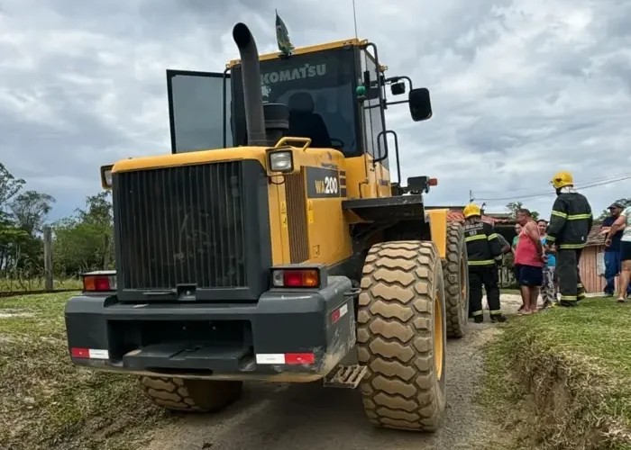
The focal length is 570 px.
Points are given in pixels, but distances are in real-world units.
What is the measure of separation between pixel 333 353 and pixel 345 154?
2.26 metres

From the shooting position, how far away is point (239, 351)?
3408 mm

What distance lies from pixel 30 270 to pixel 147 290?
1247cm

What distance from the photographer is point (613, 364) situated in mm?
3818

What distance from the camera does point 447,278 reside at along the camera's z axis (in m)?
6.80

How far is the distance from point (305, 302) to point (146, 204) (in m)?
1.25

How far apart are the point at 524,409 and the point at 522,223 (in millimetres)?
4980

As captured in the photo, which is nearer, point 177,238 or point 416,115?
point 177,238

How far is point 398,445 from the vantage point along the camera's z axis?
13.1 feet

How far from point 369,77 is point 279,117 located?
1.28 m

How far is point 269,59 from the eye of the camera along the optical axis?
5.40 meters

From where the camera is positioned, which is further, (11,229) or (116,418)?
(11,229)

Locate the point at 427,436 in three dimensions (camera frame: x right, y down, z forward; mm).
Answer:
(803, 1519, 4113)

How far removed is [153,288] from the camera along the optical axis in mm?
3648

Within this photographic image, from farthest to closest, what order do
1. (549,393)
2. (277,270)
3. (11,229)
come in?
(11,229)
(549,393)
(277,270)

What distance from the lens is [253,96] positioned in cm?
386

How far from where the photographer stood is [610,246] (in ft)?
32.1

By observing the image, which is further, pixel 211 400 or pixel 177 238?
pixel 211 400

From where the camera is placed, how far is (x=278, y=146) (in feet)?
12.3

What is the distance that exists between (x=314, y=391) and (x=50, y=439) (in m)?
2.24

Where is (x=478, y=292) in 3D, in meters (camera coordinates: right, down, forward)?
(2.47, 1.02, 8.74)

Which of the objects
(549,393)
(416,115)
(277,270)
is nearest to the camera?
(277,270)

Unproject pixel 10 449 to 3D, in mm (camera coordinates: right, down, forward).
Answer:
(-2222, 1638, 4188)
